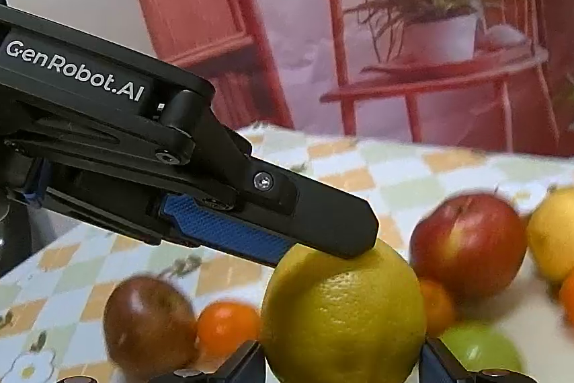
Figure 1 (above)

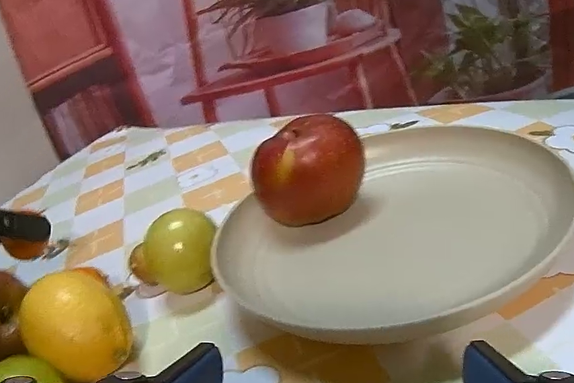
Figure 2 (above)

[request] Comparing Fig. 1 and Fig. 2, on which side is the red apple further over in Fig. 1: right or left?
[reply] right
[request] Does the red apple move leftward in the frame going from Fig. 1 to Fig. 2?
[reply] yes
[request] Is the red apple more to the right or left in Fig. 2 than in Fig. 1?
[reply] left
